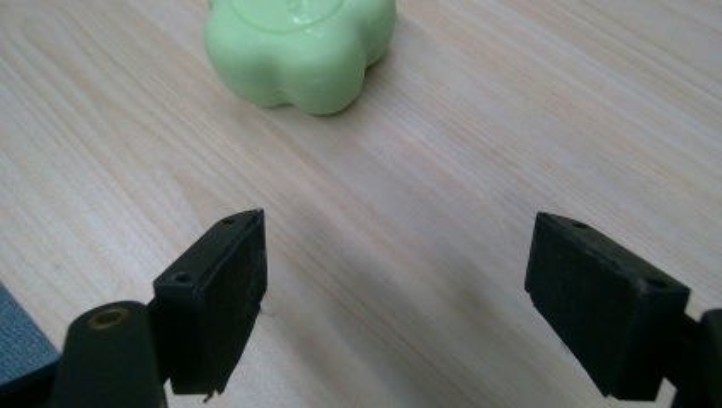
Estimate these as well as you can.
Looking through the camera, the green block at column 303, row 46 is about 110 millimetres away.
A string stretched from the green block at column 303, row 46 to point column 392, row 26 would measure 35 millimetres.
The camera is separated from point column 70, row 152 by 141 millimetres.
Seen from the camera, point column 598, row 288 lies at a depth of 70 millimetres.
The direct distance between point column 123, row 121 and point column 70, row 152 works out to 23 millimetres.
